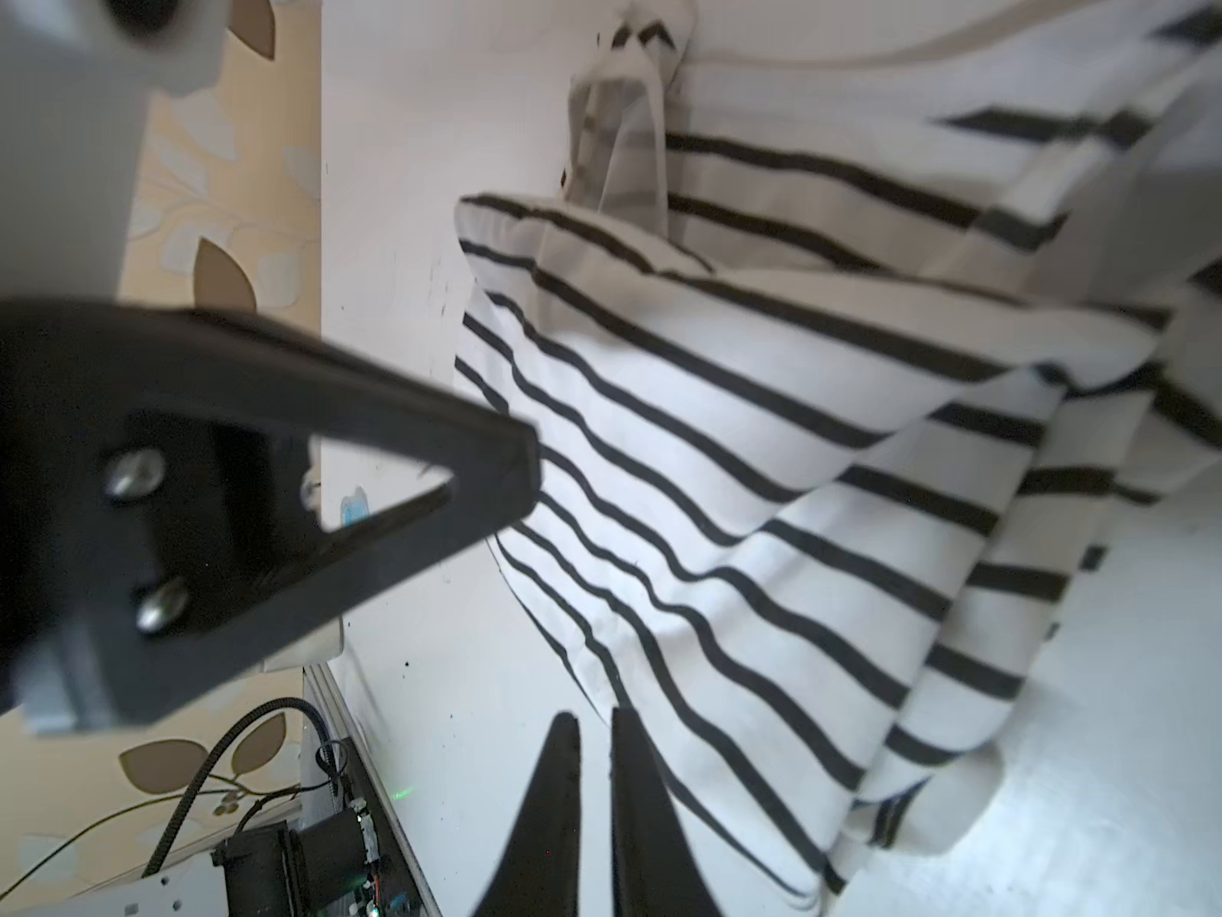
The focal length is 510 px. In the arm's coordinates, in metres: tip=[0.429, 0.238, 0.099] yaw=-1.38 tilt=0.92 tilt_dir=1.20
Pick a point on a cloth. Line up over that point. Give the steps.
Cloth: pixel (877, 322)
Where the gripper would land: (749, 649)
Gap right in the image ≈ 0.033 m
Gap up in the image ≈ 0.072 m
Image right, in the arm's axes = (cos(yaw), sin(yaw)) = (cos(-1.38), sin(-1.38)) = (0.190, -0.982)
Image up, in the arm's axes = (-sin(yaw), cos(yaw)) = (0.982, 0.190)
Move = gap right × image right + gap up × image up = 0.033 × (0.190, -0.982) + 0.072 × (0.982, 0.190) = (0.077, -0.019) m
Goal = tip + move = (0.429, 0.238) + (0.077, -0.019) = (0.506, 0.219) m
Length of the move = √(0.077² + (-0.019)²) = 0.079 m
Lined up before the move (within 0.02 m)? 0.079 ≥ 0.02, so no
